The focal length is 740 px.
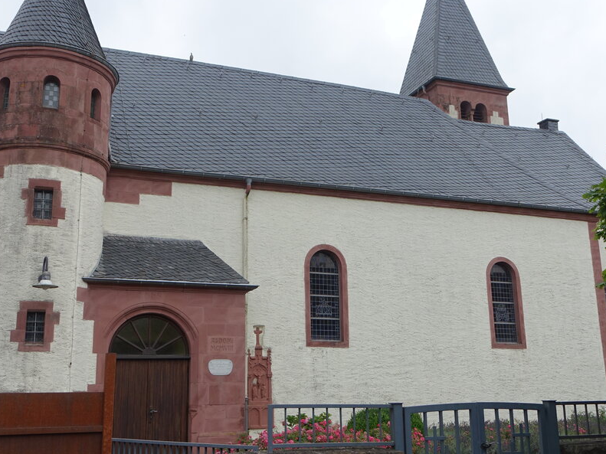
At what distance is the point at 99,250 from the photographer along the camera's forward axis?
15.1 meters

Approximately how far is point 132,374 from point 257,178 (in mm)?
5421

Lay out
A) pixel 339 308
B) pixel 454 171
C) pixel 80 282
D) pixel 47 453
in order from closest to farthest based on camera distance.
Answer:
pixel 47 453
pixel 80 282
pixel 339 308
pixel 454 171

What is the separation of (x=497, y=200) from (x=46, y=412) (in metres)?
16.4

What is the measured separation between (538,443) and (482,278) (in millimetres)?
11253

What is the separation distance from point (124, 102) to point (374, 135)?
7.24m

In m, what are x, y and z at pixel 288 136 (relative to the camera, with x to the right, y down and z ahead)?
(-0.40, -2.44, 19.92)

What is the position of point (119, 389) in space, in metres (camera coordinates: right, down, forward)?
(-3.51, 3.11, 14.15)

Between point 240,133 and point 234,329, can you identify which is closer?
point 234,329

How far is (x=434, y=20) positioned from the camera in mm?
31404

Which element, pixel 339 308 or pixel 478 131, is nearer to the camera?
pixel 339 308

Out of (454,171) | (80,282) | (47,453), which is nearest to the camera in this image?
(47,453)

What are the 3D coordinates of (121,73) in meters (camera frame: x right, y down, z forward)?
(-4.91, -4.16, 19.84)

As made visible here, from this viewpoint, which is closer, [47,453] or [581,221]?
[47,453]

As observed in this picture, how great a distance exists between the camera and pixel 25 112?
575 inches

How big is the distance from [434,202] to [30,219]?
33.0 feet

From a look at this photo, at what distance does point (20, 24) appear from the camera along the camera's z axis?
1533 centimetres

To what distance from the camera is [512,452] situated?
24.2 ft

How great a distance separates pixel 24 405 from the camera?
5177 mm

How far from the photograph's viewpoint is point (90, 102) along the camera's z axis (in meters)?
15.5

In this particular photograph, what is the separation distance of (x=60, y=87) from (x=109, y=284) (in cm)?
420

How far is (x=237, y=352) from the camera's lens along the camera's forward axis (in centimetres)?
1519

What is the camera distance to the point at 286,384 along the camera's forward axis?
16356 mm
